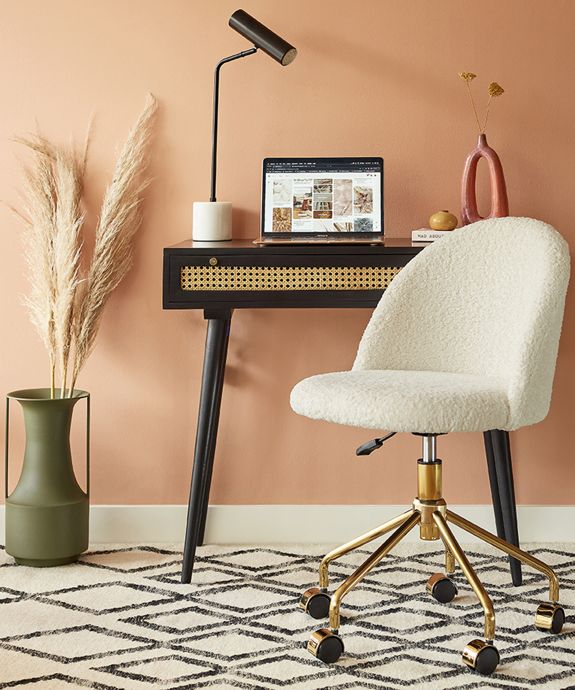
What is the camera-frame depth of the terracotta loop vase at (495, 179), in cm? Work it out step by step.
Edges: (481, 133), (488, 218)
True span across the view: about 23.1 cm
Span in the image = sqrt((488 - 481)^2 + (218 - 133)^2) = 85 px
Focal length: about 770 px
Distance from the camera = focal length * true span / span in the image = 770 * 23.1 / 85 = 209.3 cm
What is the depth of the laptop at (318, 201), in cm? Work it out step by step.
Edges: (261, 200), (383, 200)
True span across the view: about 33.8 cm
Span in the image = 383 - 261 = 122 px
Distance from the camera = focal length * true span / span in the image = 770 * 33.8 / 122 = 213.3 cm
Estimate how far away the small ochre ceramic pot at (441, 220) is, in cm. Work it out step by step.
Edges: (429, 220), (457, 220)
True span across the view: about 7.6 cm
Span in the image = 457 - 429 = 28 px
Distance from the camera = focal length * true span / span in the image = 770 * 7.6 / 28 = 209.0 cm
